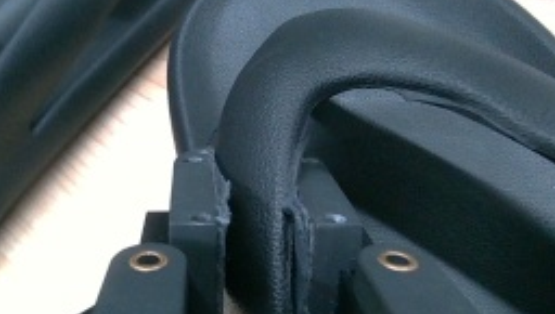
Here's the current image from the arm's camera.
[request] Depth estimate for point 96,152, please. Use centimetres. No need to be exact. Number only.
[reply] 20
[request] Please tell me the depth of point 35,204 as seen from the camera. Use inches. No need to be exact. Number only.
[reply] 8
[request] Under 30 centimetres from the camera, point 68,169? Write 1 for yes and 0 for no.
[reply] 1
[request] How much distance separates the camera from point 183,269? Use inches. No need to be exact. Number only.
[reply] 3
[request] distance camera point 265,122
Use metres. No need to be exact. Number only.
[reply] 0.10
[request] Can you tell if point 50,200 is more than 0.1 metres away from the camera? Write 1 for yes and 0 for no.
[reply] 1
